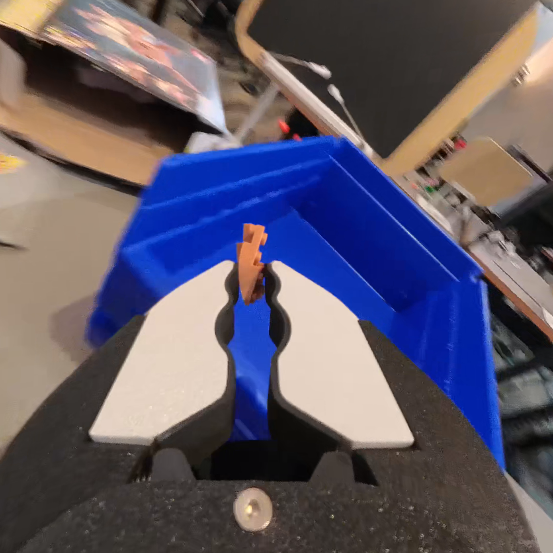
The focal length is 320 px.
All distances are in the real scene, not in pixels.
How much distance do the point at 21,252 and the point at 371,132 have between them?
445 millimetres

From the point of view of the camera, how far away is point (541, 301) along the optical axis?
1.632 meters

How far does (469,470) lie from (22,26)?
492 mm

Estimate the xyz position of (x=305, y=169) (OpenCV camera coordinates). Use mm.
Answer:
(27, -105, 325)

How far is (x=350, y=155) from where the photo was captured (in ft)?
1.219

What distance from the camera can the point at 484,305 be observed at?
290 millimetres

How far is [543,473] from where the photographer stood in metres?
2.201

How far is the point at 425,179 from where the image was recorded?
2.144m

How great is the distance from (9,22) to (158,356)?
0.435 meters

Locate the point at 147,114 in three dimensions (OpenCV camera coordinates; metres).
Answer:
(-0.205, -0.251, 0.495)

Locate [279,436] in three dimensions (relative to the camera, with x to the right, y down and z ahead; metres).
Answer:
(0.000, 0.038, 0.075)

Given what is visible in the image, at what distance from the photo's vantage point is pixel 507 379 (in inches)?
23.07

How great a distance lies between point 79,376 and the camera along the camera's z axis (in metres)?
0.071

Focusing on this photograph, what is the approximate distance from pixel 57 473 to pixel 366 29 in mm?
550

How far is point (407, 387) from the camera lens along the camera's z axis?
0.077m

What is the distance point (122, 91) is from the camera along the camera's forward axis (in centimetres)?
48.2
